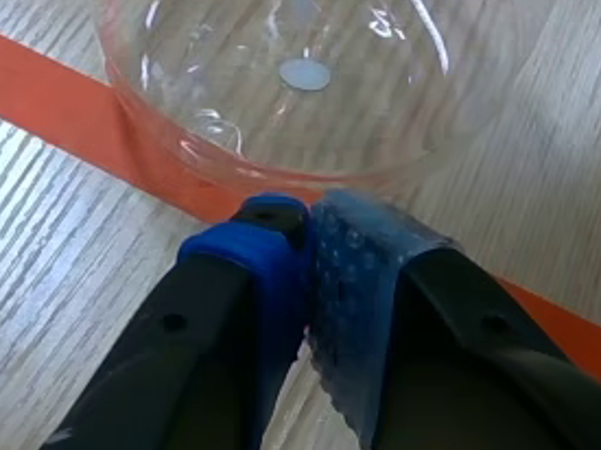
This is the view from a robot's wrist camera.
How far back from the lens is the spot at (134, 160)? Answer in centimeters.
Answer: 19.1 cm
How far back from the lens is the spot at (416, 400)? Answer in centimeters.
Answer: 10.0 cm
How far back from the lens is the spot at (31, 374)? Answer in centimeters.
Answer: 16.7 cm
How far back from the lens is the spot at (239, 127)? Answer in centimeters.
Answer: 19.9 cm
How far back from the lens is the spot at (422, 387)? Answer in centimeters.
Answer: 9.8 cm
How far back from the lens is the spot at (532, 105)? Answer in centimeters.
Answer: 21.1 cm
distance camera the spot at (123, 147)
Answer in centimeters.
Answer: 19.2 cm
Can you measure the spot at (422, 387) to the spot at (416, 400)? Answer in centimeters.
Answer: 0.3 cm
